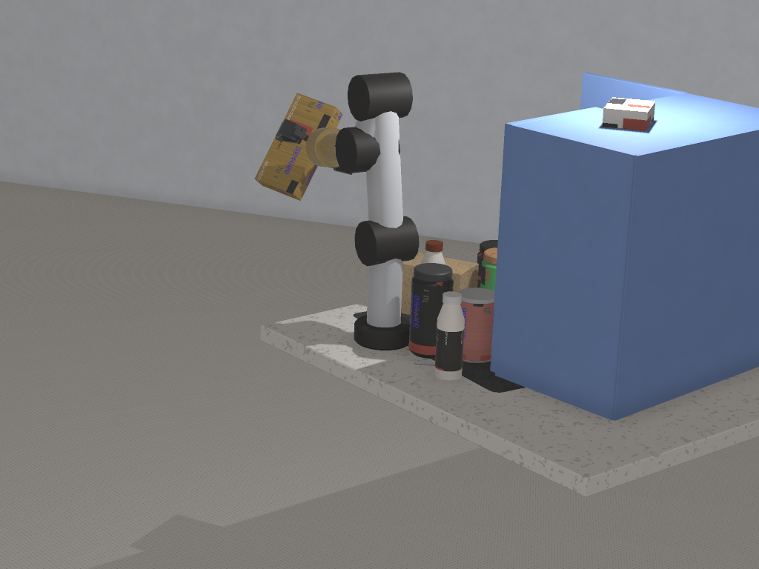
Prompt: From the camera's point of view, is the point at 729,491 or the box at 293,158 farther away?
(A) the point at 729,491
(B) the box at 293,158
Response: (A) the point at 729,491

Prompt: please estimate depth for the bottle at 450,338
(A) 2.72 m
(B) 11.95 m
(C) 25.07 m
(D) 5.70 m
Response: (A) 2.72 m

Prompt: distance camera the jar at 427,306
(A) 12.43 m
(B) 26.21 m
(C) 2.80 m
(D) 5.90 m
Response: (C) 2.80 m

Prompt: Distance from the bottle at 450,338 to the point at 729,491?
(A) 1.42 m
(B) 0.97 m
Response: (A) 1.42 m

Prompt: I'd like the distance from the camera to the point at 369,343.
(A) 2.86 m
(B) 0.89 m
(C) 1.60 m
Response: (A) 2.86 m

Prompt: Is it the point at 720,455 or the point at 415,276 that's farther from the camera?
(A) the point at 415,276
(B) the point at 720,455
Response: (B) the point at 720,455

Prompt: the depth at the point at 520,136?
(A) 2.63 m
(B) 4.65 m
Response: (A) 2.63 m

